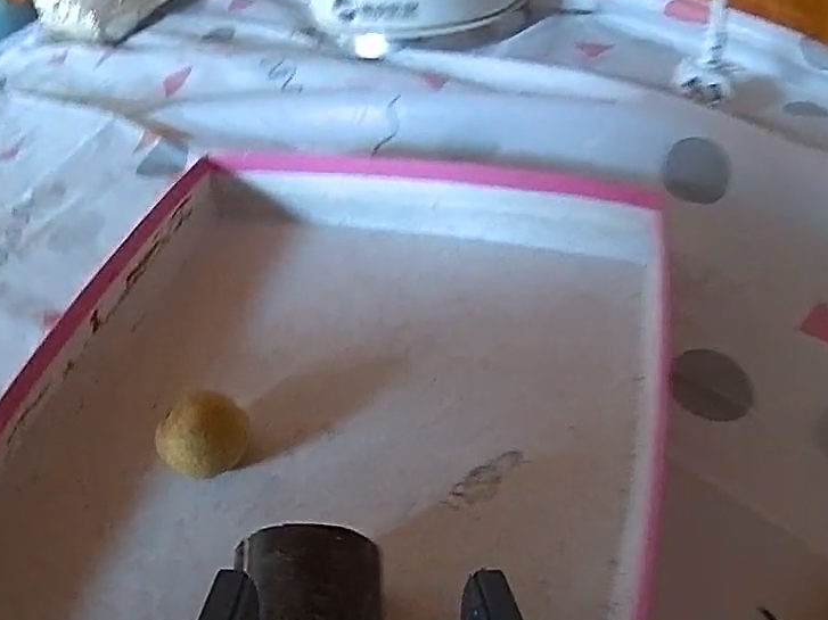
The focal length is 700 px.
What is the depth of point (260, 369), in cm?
23.4
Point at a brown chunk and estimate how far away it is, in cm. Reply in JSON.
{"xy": [312, 588], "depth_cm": 14.2}
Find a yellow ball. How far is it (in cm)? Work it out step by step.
Location: (204, 432)
Opposite edges: (156, 447), (249, 421)
Size in the image = √((249 - 156)² + (447 - 421)²) = 97 px
Actual size ≈ 2.8 cm
Depth = focal length · actual size / size in the image = 700 · 2.8 / 97 = 20.2 cm
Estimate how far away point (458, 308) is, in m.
0.240
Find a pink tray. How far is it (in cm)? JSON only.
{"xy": [654, 338], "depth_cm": 20.5}
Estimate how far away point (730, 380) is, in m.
0.209
